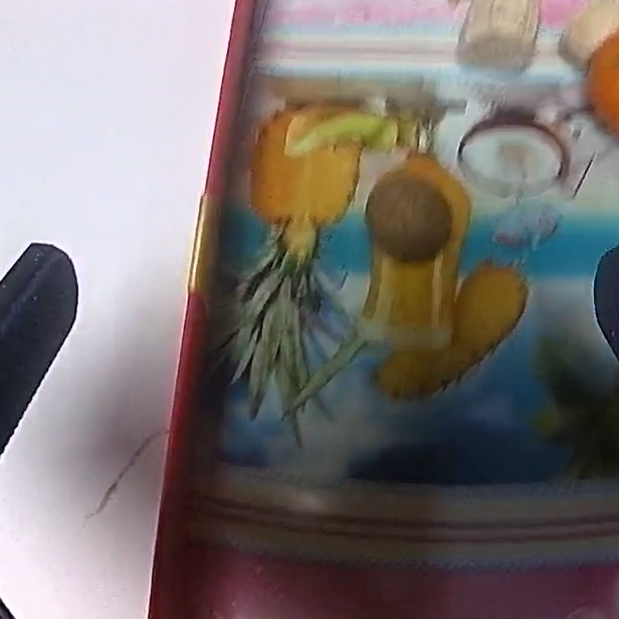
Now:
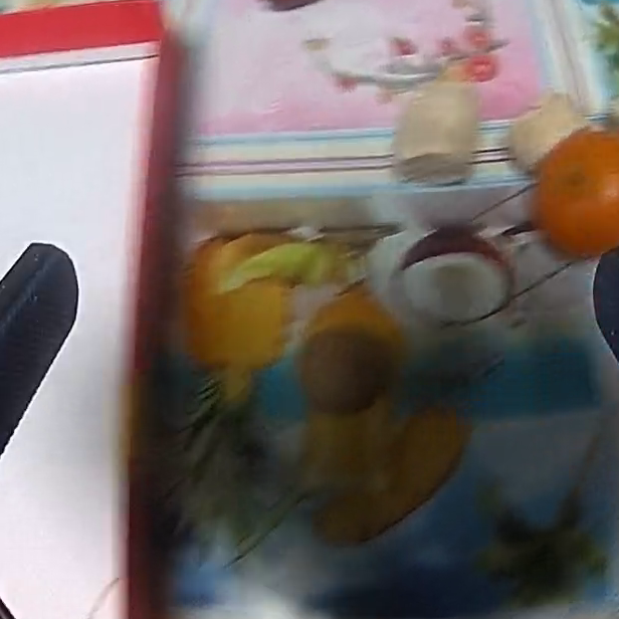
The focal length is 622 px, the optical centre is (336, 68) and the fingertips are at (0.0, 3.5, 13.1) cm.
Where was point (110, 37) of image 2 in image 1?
out of view
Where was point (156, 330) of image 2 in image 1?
[224, 189]
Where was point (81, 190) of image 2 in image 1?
[160, 62]
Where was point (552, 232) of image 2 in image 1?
[605, 112]
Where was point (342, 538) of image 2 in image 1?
[400, 391]
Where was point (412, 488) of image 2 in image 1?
[472, 343]
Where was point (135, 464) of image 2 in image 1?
[193, 312]
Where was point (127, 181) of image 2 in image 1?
[214, 53]
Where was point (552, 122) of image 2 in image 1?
[605, 17]
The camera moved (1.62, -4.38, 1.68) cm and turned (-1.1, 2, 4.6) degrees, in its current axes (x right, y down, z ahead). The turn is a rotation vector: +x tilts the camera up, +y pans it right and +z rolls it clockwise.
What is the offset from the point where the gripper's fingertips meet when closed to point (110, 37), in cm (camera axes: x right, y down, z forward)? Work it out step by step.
Match in image 1: out of view, so can't triangulate
Depth ~ 23.4 cm
Right of the camera ~ -9.0 cm
Down from the camera ~ -1.2 cm
From the fingertips = (right, down, depth) - fingertips = (-9.0, -1.2, 23.4) - (0.0, 3.5, 13.1) = (-9.0, -4.7, 10.3) cm
Would the fingertips close on that exact spot? no
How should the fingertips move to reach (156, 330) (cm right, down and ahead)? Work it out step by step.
Match in image 1: (224, 189)
Lens distortion: too large to triangulate
Depth ~ 16.1 cm
Right of the camera ~ -5.2 cm
Down from the camera ~ 7.5 cm
From the fingertips = (right, down, depth) - fingertips = (-5.2, 7.5, 16.1) - (0.0, 3.5, 13.1) = (-5.2, 4.0, 3.0) cm
Would the fingertips close on that exact spot? no
